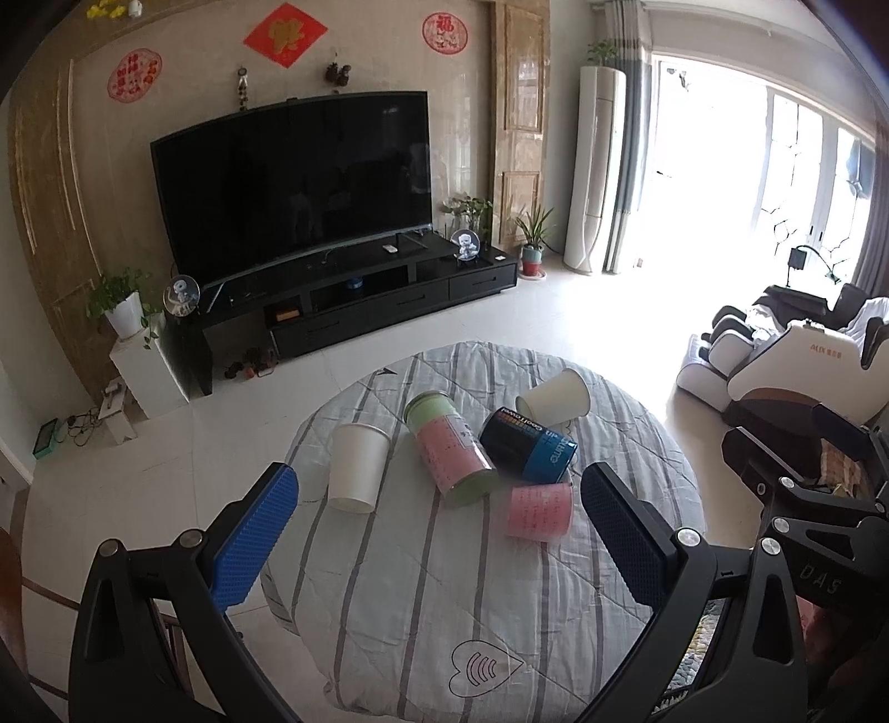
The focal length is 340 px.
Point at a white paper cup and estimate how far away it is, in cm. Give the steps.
Pixel: (356, 468)
Endpoints: (329, 464), (384, 471)
Size in pixels = sqrt((384 - 329)**2 + (471 - 464)**2) = 55 px
Real size ~ 6.2 cm
Distance from the camera = focal length * real size / size in pixels = 340 * 6.2 / 55 = 38.3 cm
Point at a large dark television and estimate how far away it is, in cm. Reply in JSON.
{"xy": [295, 189], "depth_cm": 142.2}
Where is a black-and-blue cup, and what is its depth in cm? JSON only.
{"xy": [528, 448], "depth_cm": 37.1}
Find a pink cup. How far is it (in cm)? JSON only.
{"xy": [539, 509], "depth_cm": 31.2}
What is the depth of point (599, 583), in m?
0.284
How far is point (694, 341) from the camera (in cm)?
159.3
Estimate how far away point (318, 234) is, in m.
1.634
